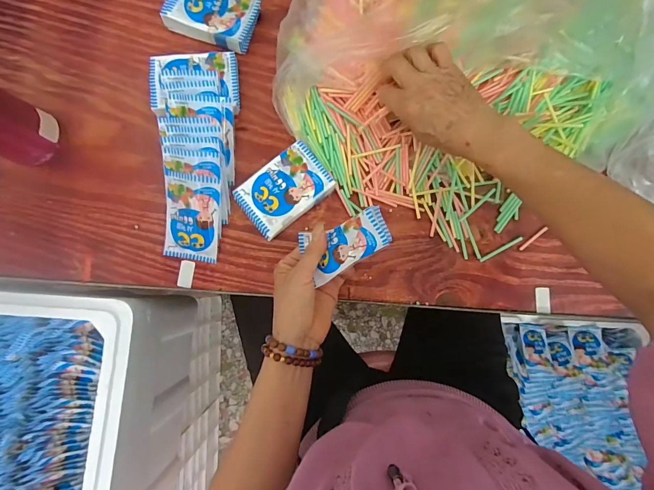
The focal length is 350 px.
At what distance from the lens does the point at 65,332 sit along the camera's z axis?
20.69 inches

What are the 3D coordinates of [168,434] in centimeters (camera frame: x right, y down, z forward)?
(-24.6, 29.4, 54.7)

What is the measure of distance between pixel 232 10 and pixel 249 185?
22.4 centimetres

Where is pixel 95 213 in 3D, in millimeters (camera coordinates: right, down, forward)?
(-289, -39, 441)

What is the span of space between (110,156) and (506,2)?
474mm

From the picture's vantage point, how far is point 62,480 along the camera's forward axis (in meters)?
0.535

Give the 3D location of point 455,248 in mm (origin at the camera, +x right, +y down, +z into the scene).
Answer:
(159, 5, 439)

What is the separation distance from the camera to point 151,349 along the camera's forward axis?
46.5 centimetres

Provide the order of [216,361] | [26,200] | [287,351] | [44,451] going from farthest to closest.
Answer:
[216,361]
[44,451]
[26,200]
[287,351]

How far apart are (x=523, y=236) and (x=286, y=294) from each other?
0.302 m

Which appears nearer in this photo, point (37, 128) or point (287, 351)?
point (287, 351)

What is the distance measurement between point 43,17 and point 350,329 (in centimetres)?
90.9

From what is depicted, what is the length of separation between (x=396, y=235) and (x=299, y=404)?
0.225 m

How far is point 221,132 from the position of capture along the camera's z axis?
416 millimetres

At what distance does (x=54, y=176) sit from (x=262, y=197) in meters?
0.265

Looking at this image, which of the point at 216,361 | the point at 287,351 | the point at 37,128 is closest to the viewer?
the point at 287,351

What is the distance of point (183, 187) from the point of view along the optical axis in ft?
1.339

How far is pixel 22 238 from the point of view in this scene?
0.442m

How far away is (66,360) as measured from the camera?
0.528m

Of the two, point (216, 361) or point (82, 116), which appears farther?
point (216, 361)

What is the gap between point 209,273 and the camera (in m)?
0.434

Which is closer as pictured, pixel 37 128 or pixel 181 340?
pixel 37 128

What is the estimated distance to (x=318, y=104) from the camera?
43.6 centimetres
